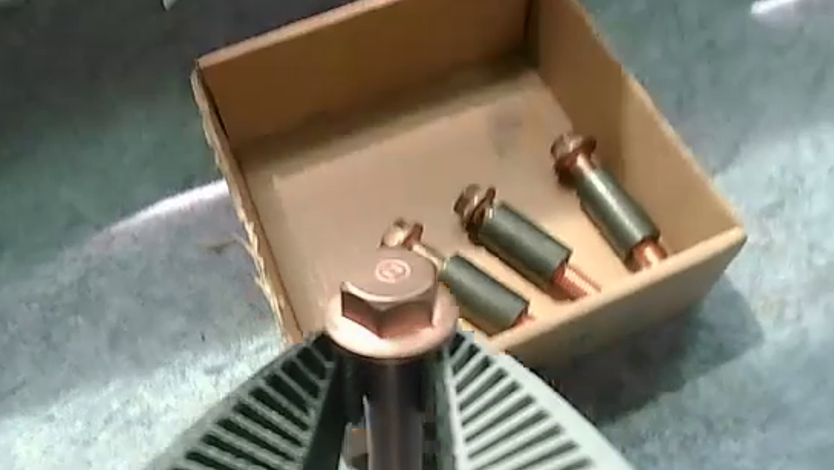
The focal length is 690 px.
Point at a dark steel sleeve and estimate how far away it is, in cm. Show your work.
Pixel: (612, 210)
Edge pixels: (586, 173), (638, 243)
Size in the image = √((638 - 586)² + (243 - 173)²) = 87 px
Real size ≈ 3.6 cm
Distance = focal length · real size / size in the image = 690 · 3.6 / 87 = 28.6 cm
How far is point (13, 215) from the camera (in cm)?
30.0
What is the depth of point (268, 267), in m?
0.25
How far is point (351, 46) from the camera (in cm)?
28.8
